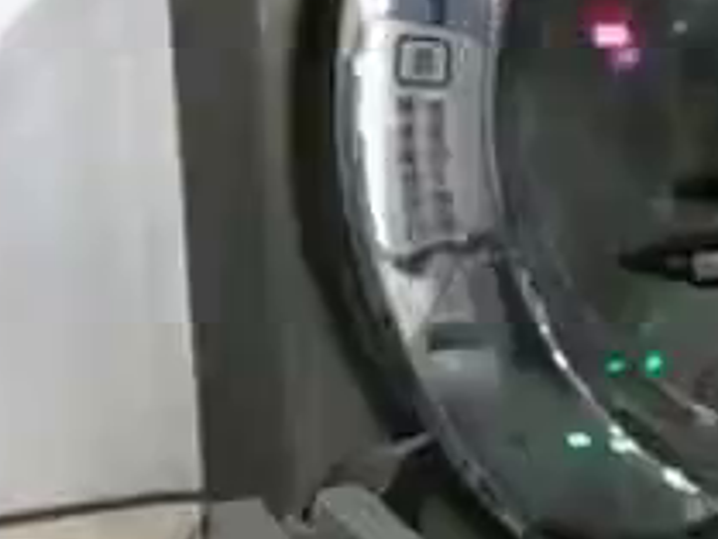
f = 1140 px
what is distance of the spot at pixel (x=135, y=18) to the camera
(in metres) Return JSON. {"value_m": 1.375}
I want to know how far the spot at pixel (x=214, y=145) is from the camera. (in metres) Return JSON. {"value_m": 0.582}
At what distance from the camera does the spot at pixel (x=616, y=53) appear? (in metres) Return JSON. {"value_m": 0.576}
